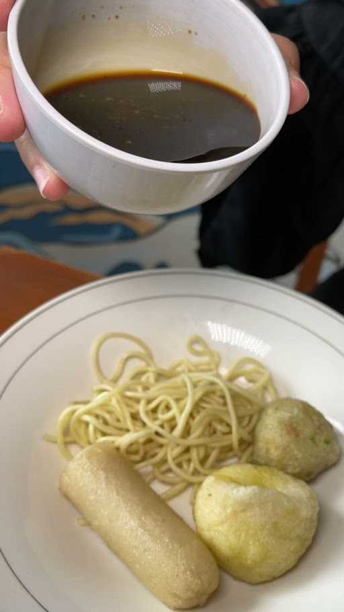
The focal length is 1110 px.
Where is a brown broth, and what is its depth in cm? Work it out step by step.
Position in the image: (160, 116)
Edges: (47, 97), (259, 130)
Apparent span = √((259 − 47)² + (130 − 97)²) = 215 px
True span ≈ 8.0 cm
Distance = focal length × true span / apparent span = 1110 × 8.0 / 215 = 41.3 cm
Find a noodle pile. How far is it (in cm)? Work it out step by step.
Position in the image: (170, 411)
Edges: (58, 422), (275, 397)
Apparent span = √((275 − 58)² + (422 − 397)²) = 218 px
True span ≈ 10.7 cm
Distance = focal length × true span / apparent span = 1110 × 10.7 / 218 = 54.5 cm
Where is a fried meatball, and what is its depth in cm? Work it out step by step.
Position in the image: (255, 520)
Edges: (197, 493), (308, 545)
Apparent span = √((308 − 197)² + (545 − 493)²) = 123 px
True span ≈ 5.1 cm
Distance = focal length × true span / apparent span = 1110 × 5.1 / 123 = 46.0 cm
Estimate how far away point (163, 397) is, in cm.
54.5
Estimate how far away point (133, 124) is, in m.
0.406
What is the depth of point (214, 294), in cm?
56.5
